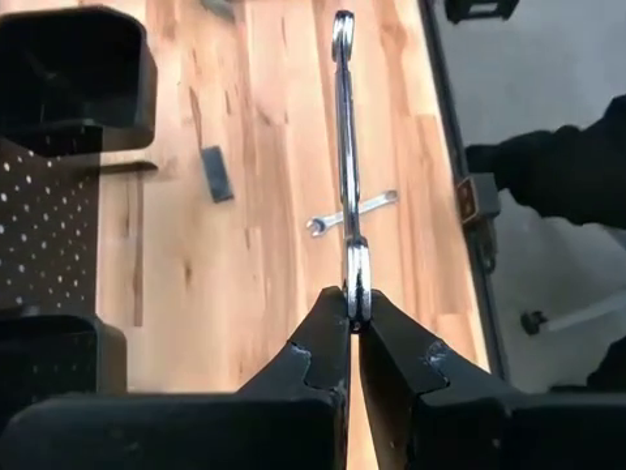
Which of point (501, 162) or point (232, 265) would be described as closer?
point (232, 265)

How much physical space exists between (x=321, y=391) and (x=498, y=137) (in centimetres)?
146.6

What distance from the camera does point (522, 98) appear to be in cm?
139.6

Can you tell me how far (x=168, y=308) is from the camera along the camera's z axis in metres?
0.463

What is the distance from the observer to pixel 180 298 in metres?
0.466

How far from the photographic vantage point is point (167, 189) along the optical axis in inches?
19.80

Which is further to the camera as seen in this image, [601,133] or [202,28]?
[601,133]

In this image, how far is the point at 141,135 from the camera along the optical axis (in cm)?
32.5

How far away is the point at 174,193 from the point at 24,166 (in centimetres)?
16.3

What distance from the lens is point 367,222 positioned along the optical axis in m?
0.486

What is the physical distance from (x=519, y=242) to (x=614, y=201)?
50.6cm

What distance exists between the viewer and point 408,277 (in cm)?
46.8

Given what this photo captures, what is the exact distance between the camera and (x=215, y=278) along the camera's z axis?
1.546 feet

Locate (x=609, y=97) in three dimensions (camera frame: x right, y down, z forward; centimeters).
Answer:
(98.7, -45.8, 139.3)

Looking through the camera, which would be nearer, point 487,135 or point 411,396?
point 411,396

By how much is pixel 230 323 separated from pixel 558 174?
0.694 metres

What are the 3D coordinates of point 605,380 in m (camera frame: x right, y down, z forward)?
(0.471, 0.234, 0.668)
